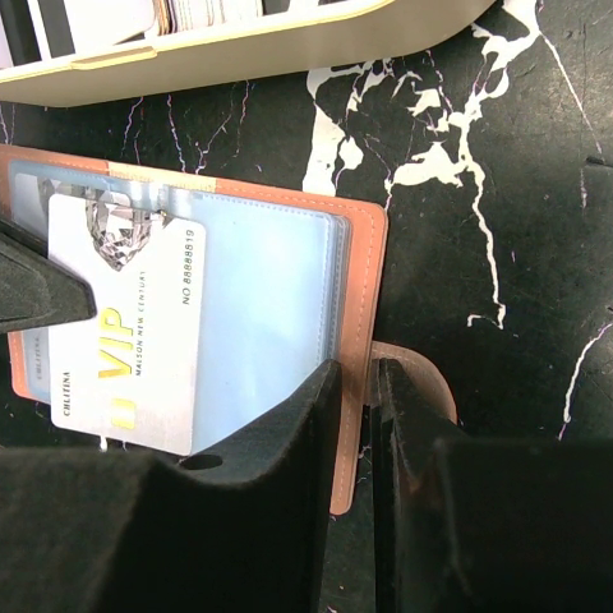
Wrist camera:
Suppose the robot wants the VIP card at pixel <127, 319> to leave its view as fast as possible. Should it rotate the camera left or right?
right
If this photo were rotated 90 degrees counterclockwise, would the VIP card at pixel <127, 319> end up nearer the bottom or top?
bottom
